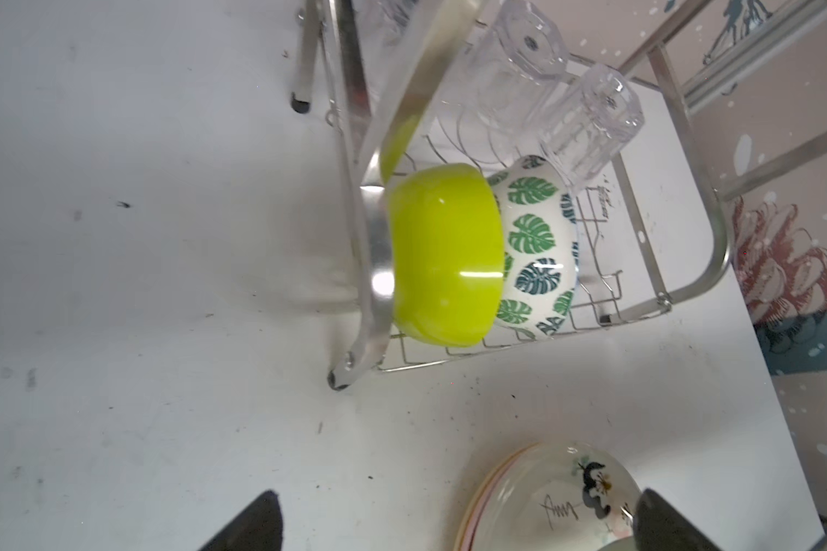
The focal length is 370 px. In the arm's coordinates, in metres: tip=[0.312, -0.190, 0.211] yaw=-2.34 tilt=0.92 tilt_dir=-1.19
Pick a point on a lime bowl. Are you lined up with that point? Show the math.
Lime bowl: pixel (445, 219)
Spot straight below the gripper: (319, 465)
Gap right in the picture ≈ 0.027 m
Gap up in the picture ≈ 0.117 m
Picture right, in the arm's axes = (cos(yaw), sin(yaw)) = (cos(-2.34), sin(-2.34)) = (-0.696, -0.718)
Picture up, in the arm's axes = (-sin(yaw), cos(yaw)) = (0.718, -0.696)
Move = gap right × picture right + gap up × picture up = 0.027 × (-0.696, -0.718) + 0.117 × (0.718, -0.696) = (0.065, -0.101) m
New position = tip + move = (0.312, -0.190) + (0.065, -0.101) = (0.377, -0.291) m
Distance to move = √(0.065² + (-0.101)²) = 0.120 m
Lined up (within 0.02 m)? 0.120 ≥ 0.02, so no
